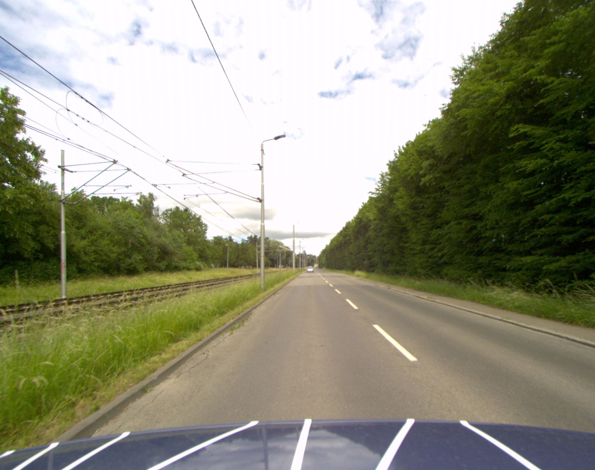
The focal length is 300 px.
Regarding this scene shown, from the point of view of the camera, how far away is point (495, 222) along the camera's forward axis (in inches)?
535

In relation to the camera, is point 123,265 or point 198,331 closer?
point 198,331

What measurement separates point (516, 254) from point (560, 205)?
12.0ft

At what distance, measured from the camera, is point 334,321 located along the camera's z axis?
29.5ft

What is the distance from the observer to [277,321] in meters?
9.19

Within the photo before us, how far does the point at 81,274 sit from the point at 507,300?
33107 mm

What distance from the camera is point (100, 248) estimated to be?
30.2 m

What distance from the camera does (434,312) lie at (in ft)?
35.0

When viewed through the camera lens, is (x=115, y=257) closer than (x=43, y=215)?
No

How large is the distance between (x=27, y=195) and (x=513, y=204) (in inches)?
1073

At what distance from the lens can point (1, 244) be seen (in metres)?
20.7

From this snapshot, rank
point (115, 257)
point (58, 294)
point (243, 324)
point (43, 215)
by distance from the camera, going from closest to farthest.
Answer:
1. point (243, 324)
2. point (58, 294)
3. point (43, 215)
4. point (115, 257)

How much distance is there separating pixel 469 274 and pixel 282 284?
13.3 m

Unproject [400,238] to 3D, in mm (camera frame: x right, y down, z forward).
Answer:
(10639, 442, 30811)

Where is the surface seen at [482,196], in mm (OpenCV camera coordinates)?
(9844, -2015, 15980)

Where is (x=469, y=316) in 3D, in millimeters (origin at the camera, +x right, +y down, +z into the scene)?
(5720, 2702, 9571)

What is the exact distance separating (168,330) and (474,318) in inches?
355

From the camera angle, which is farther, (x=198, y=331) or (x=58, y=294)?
(x=58, y=294)

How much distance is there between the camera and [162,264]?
45481 mm

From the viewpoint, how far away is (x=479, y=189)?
15802 millimetres

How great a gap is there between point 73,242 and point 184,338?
2528 cm

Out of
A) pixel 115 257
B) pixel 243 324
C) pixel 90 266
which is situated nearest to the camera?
pixel 243 324

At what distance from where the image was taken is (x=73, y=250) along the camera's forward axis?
84.1 feet
